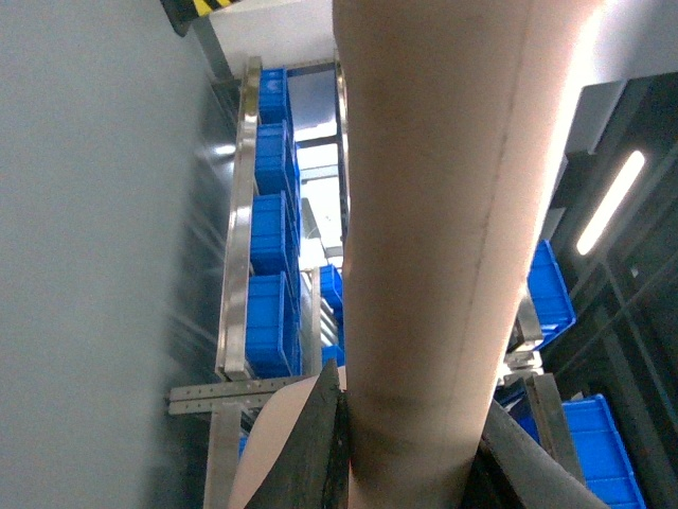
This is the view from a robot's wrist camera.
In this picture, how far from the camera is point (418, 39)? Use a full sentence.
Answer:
The distance between the camera and point (418, 39) comes out to 4.6 cm.
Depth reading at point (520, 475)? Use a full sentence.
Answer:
In this image, the depth of point (520, 475) is roughly 6.2 cm.
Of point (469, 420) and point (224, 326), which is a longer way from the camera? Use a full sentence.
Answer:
Of point (469, 420) and point (224, 326), the one with the larger depth is point (224, 326).
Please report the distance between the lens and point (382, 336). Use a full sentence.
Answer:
Point (382, 336) is at a depth of 6.3 cm.
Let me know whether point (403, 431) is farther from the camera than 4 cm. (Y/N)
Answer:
Y
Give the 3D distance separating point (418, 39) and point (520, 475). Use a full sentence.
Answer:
Measured point to point, point (418, 39) and point (520, 475) are 6.0 cm apart.
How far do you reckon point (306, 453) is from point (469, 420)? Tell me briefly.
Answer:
Straight-line distance, point (306, 453) to point (469, 420): 2.7 cm.
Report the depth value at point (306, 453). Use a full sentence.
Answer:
The camera is separated from point (306, 453) by 6.7 cm.
